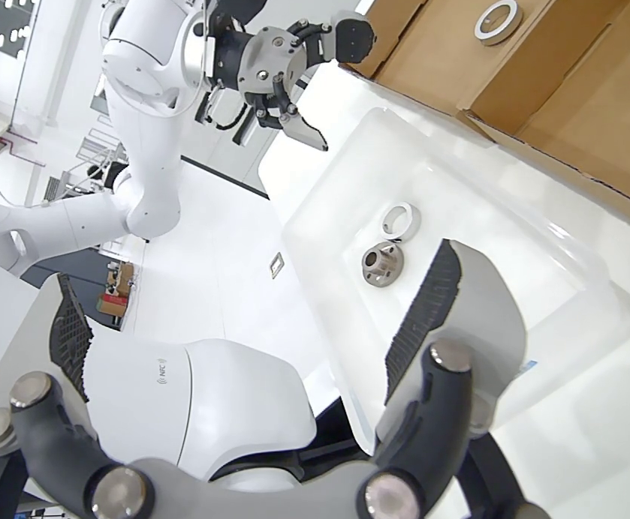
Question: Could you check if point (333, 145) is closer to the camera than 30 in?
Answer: yep

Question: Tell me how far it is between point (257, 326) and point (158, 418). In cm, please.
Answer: 179.2 cm

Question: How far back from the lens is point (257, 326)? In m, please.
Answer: 2.159 m

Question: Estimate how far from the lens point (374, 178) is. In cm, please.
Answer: 46.5 cm

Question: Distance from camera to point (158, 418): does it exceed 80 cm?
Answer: nope

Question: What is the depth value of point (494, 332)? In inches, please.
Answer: 3.2 in

